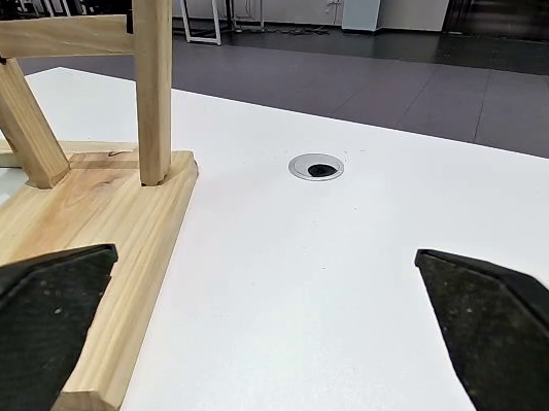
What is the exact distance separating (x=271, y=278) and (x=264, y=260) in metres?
0.02

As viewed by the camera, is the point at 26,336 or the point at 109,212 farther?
the point at 109,212

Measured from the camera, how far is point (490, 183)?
1.020ft

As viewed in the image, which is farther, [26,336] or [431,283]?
[431,283]

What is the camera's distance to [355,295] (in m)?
0.20

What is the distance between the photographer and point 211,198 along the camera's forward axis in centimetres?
29.2

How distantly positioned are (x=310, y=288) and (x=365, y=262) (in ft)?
0.16

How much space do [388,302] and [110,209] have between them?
0.719 feet

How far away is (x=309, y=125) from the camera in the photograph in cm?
43.2

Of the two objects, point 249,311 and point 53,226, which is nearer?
point 249,311

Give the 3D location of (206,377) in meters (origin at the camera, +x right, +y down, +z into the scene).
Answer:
(-0.036, 0.091, 0.158)

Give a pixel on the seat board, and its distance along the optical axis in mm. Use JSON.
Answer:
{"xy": [136, 259], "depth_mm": 200}

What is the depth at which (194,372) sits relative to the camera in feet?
0.53

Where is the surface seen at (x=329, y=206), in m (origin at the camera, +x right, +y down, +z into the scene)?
(0.049, 0.001, 0.281)

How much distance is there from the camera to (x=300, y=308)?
19.2 cm

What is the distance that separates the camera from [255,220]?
26.3 cm

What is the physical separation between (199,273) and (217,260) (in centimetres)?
1.7

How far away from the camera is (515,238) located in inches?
9.73
